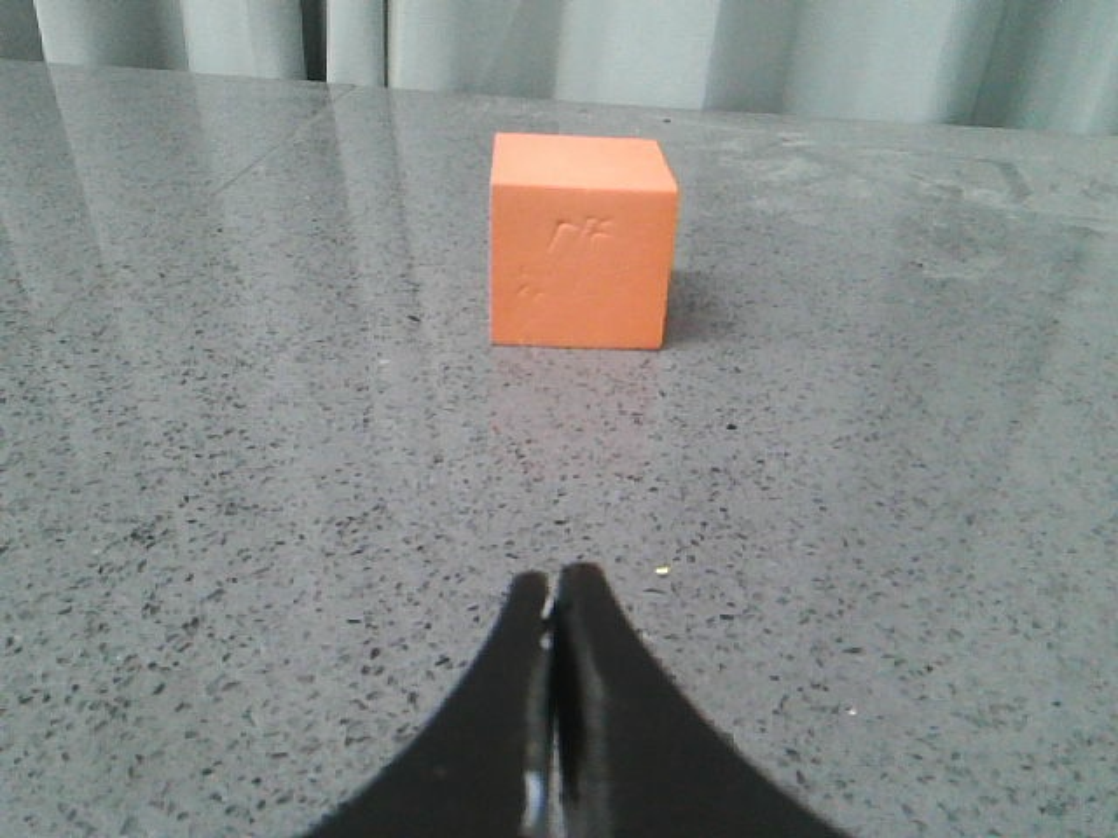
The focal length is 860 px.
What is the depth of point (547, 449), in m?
0.256
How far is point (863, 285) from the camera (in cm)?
36.9
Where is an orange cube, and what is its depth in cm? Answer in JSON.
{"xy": [580, 241], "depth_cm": 28.5}
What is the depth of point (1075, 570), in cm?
22.2
